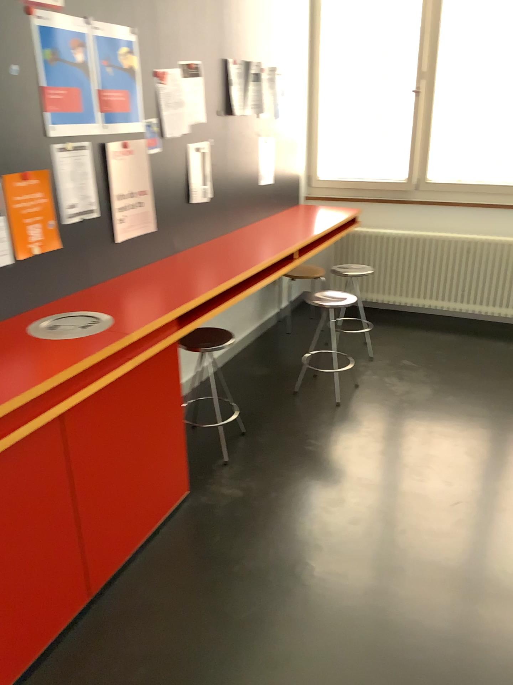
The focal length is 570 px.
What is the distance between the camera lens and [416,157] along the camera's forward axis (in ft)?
14.4

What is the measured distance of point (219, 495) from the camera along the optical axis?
2512mm

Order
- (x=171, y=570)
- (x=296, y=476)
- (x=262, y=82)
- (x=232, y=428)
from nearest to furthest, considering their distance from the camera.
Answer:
(x=171, y=570) → (x=296, y=476) → (x=232, y=428) → (x=262, y=82)

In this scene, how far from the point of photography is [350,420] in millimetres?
3119

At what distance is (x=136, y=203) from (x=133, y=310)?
0.70 metres

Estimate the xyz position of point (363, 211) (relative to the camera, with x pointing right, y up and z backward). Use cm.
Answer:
(88, 100, -461)

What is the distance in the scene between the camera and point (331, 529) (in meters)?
2.29

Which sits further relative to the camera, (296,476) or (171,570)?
(296,476)

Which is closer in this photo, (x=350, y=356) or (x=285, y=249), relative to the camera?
(x=285, y=249)

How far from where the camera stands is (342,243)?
186 inches

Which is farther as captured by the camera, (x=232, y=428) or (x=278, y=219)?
(x=278, y=219)

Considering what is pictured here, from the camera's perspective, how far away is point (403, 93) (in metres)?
4.36

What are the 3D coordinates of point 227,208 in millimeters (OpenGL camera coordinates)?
(-171, 762, -3432)

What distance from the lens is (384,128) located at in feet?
14.9

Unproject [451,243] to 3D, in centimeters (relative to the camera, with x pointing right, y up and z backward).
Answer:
(151, 70, -438)

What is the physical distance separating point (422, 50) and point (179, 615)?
13.1ft

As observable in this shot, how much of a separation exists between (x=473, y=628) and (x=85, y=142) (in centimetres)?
224

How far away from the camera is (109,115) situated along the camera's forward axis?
7.71ft

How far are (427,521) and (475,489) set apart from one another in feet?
1.11

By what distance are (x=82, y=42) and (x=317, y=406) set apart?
214cm

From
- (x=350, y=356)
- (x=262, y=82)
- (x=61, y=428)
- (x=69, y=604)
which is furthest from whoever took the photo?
(x=350, y=356)

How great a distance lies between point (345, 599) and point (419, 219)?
326 cm

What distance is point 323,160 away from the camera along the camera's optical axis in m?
4.84
